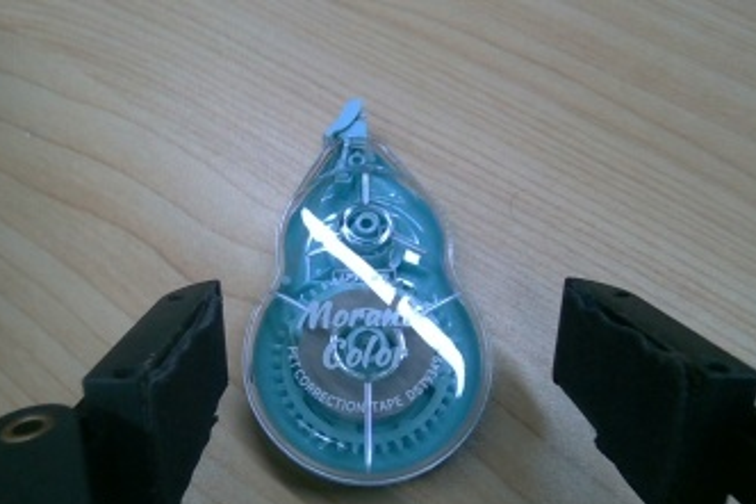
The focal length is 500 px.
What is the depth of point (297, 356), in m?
0.101
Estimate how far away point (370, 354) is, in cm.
9.9
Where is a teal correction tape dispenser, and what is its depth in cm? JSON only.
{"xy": [367, 366], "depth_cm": 9.9}
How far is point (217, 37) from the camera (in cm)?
16.1
